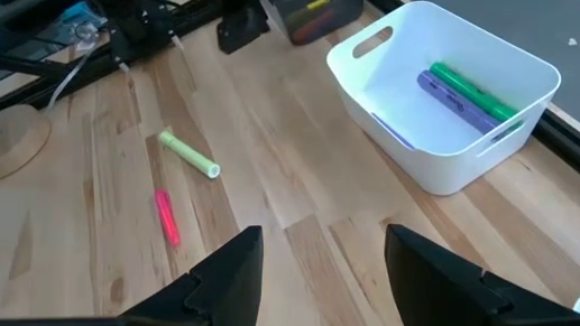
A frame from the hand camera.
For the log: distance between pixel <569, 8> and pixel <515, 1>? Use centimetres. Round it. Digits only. 22
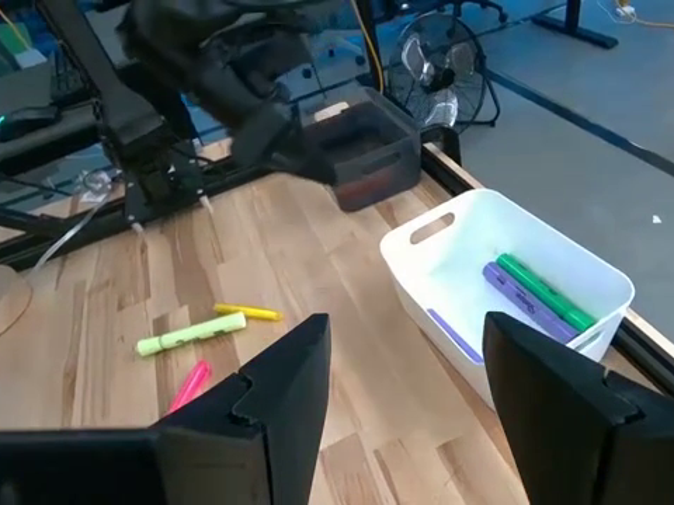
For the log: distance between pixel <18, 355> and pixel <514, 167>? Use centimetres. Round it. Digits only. 195
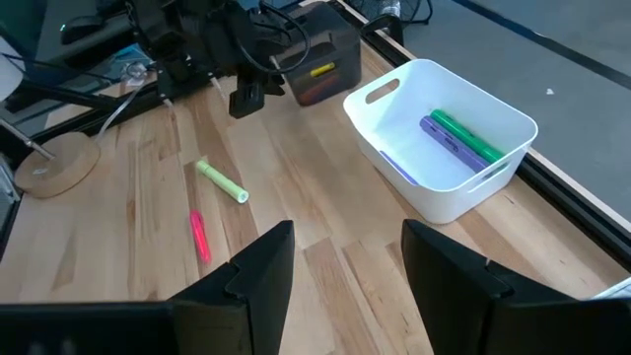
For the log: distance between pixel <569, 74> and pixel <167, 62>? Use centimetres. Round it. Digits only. 186
